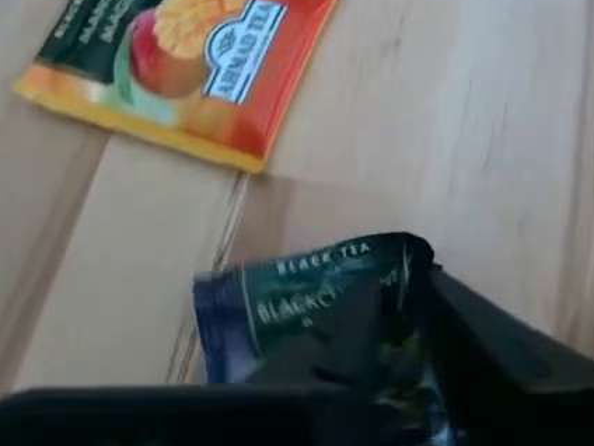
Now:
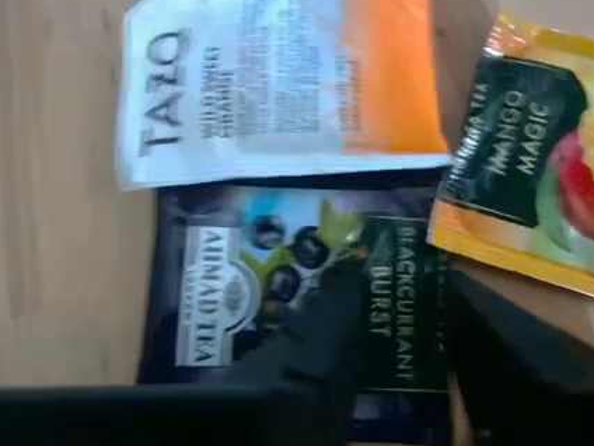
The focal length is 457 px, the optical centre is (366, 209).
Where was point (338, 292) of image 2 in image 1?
on the gripper
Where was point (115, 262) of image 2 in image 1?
out of view
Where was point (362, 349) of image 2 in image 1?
on the gripper
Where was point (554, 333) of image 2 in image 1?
on the gripper
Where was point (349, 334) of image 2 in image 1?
on the gripper
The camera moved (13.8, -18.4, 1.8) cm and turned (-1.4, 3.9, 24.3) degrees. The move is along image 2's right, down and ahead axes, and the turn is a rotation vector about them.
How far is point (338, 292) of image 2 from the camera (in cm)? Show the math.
Match in image 1: it moves with the camera, so can't triangulate
Depth by eye ≈ 8.7 cm
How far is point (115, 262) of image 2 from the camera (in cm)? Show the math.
Match in image 1: out of view, so can't triangulate
Depth by eye ≈ 8.3 cm
